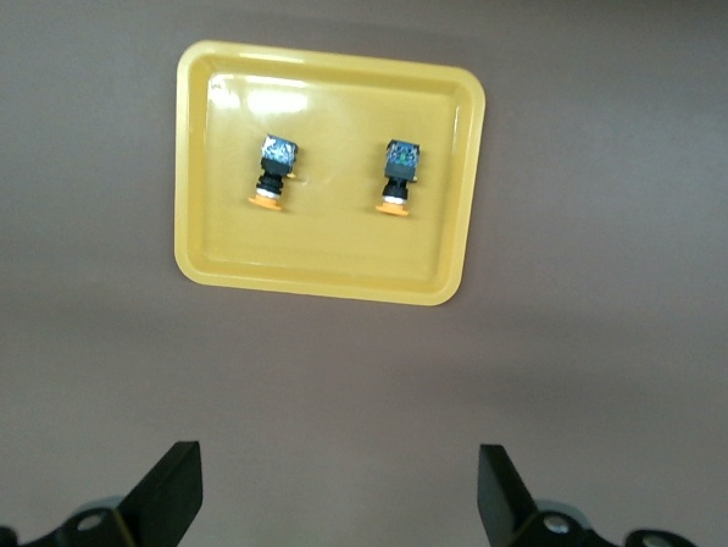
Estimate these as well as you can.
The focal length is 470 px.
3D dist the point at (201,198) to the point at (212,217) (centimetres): 2.6
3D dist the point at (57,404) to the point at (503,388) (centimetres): 58.0
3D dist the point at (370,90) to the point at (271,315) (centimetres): 29.2
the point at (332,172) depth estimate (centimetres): 55.9
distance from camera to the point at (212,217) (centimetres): 57.1
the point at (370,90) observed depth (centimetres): 54.1
